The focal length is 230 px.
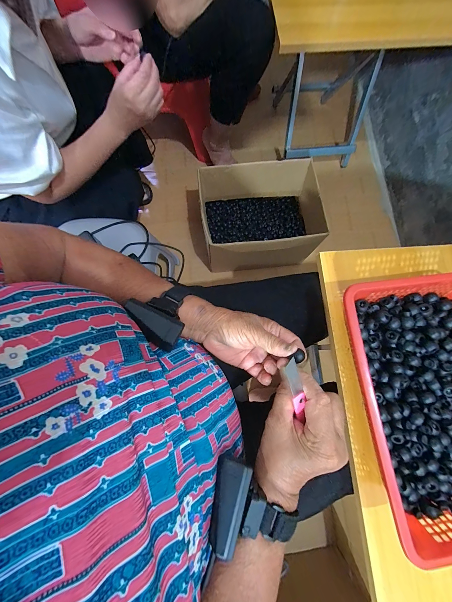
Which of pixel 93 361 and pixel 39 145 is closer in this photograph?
pixel 93 361

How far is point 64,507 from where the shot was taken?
11.9cm

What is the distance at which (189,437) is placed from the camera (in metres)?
0.211

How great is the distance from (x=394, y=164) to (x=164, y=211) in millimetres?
966

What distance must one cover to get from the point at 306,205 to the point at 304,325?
1.796ft

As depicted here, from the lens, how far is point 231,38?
1.818 feet

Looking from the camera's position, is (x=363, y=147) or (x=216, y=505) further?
(x=363, y=147)

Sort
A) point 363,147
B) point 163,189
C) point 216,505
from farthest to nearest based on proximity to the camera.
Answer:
point 363,147 > point 163,189 > point 216,505

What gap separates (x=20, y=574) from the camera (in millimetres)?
105

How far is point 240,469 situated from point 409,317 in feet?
0.885

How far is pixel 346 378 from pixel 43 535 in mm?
348

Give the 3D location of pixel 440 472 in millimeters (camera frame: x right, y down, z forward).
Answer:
(251, 201, 270)

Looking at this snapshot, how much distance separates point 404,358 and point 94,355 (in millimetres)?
350

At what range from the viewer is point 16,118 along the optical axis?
0.339 metres

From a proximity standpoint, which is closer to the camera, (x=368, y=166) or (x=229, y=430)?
(x=229, y=430)

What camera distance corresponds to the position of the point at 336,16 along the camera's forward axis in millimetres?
551

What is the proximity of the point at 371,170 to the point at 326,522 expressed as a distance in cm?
138.1

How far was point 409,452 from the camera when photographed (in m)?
0.275

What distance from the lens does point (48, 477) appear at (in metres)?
0.122

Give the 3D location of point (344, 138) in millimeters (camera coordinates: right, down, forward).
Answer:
(560, -767, 1084)

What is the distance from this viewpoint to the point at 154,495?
16.2cm

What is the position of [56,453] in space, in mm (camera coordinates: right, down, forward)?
(-93, 84, 127)

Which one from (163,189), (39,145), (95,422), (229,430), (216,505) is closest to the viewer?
(95,422)
